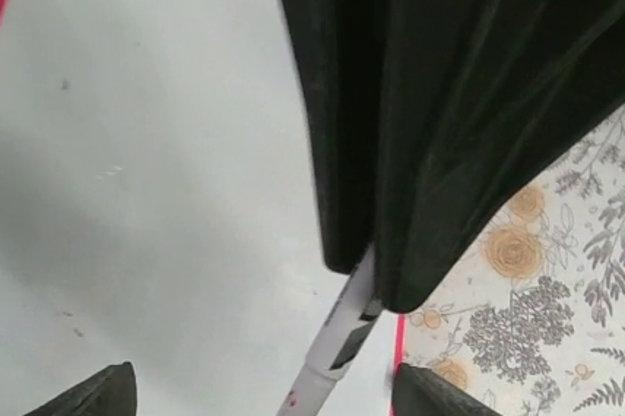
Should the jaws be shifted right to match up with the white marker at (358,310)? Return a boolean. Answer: true
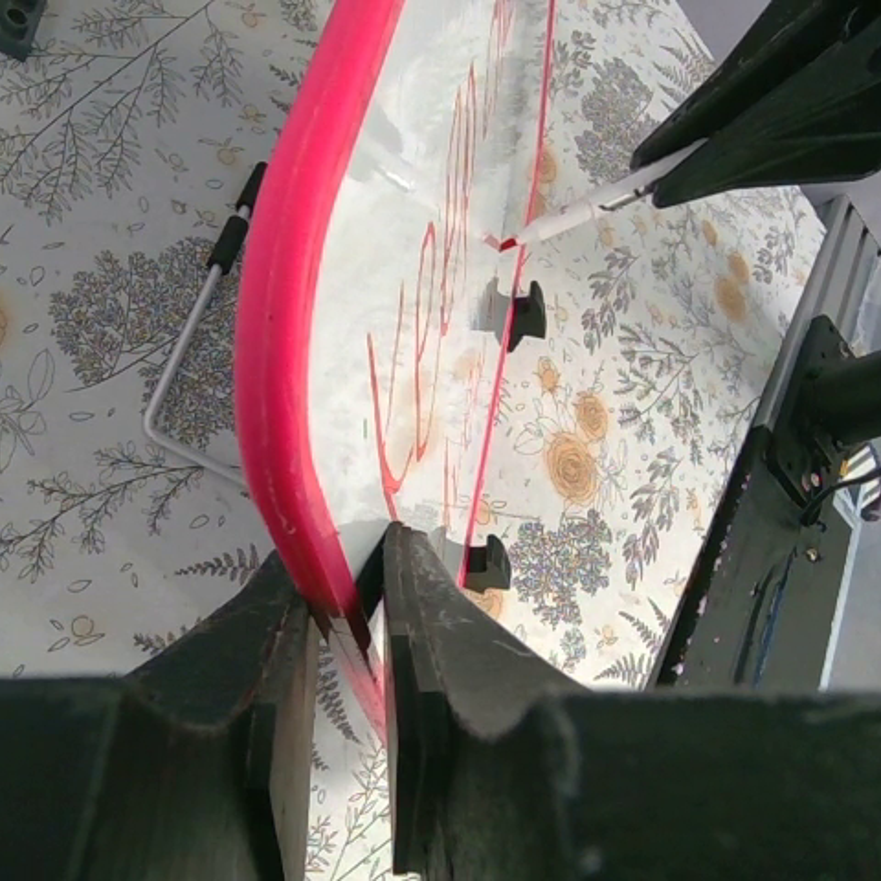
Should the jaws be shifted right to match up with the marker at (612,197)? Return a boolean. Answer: true
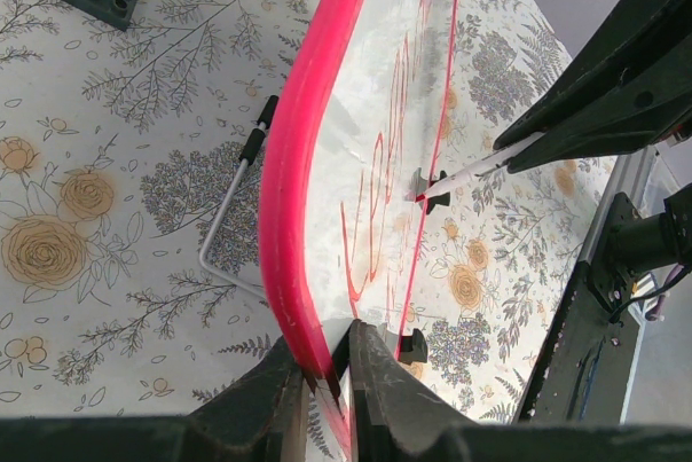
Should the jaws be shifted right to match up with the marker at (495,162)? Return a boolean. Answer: true
